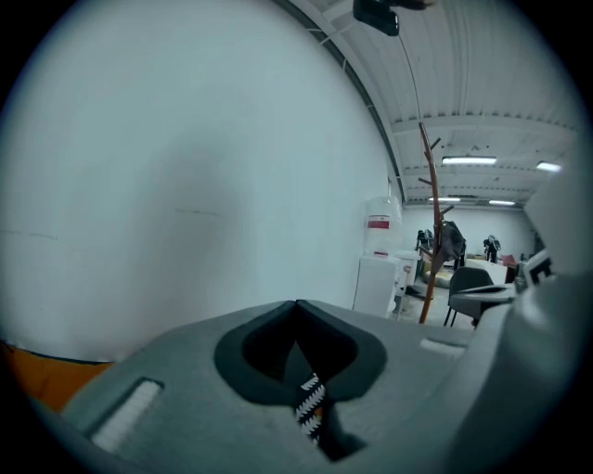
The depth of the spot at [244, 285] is 38 centimeters.
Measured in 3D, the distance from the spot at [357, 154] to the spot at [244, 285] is 117 centimeters.
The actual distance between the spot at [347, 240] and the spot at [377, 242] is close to 35 centimeters.
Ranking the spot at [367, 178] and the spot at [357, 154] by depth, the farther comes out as the spot at [367, 178].
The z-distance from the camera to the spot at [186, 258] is 27 centimeters.
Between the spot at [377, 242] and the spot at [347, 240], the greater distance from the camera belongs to the spot at [377, 242].
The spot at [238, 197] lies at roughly 35 centimeters from the camera.
